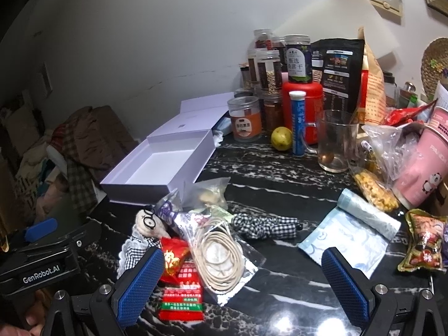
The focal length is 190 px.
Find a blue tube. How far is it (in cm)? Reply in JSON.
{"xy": [298, 123], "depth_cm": 36.3}
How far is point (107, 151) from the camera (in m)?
0.78
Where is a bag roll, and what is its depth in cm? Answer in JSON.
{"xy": [365, 215], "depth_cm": 24.4}
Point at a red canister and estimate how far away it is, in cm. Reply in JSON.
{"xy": [314, 102], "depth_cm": 37.2}
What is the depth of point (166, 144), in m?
0.52
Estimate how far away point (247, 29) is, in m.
0.46
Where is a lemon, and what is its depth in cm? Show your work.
Pixel: (281, 138)
Endpoints: (281, 126), (281, 151)
Size in the image = 151 - 126 = 25 px
Physical size ≈ 5.9 cm
Distance = focal length × physical size / size in the image = 190 × 5.9 / 25 = 44.8 cm
